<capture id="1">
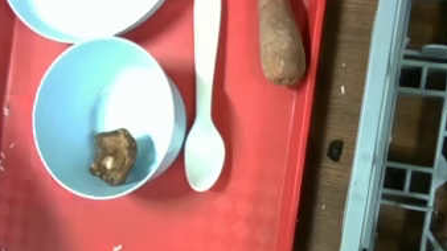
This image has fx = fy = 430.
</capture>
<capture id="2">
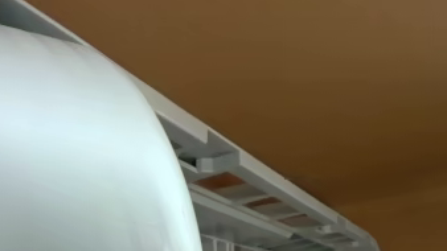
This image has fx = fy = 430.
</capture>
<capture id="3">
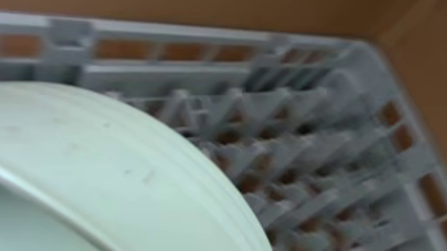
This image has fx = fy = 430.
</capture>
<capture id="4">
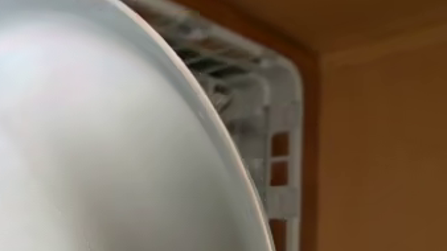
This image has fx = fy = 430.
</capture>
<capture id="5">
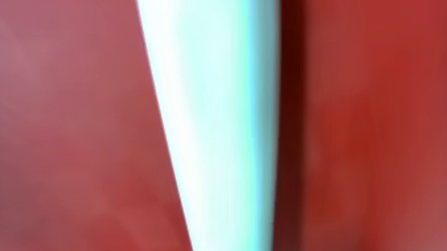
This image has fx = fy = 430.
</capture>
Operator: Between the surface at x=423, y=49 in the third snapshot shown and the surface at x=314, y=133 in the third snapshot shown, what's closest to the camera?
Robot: The surface at x=314, y=133 in the third snapshot shown, I think.
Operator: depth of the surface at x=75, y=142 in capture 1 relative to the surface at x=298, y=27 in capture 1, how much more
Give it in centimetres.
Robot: Depth difference is 5.4 cm.
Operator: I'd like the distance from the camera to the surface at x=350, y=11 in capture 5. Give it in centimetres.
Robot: 6.4 cm.
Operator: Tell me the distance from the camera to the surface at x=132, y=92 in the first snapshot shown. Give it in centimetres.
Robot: I'd say 36.6 cm.
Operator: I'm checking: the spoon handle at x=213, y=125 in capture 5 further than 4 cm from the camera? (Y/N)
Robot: Y
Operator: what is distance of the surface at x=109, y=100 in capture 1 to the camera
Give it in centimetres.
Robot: Depth: 37.3 cm.
